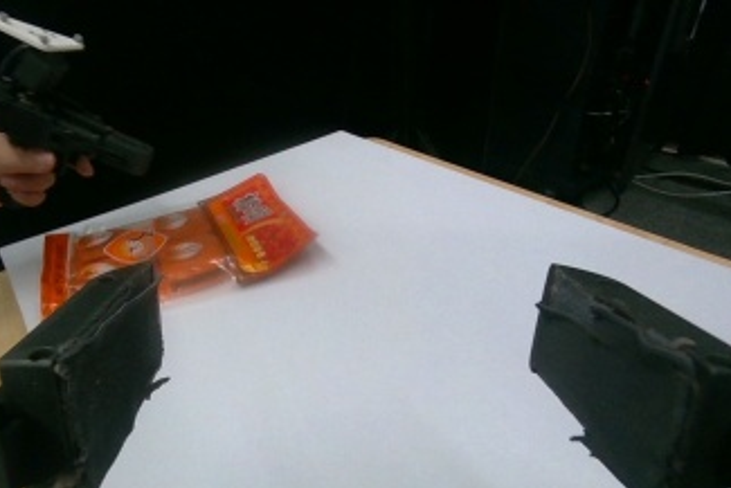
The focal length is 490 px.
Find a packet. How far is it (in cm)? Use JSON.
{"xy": [235, 237], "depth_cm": 50.2}
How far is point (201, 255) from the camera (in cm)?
46.9
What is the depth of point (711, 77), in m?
1.733
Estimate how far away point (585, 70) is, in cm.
137.4
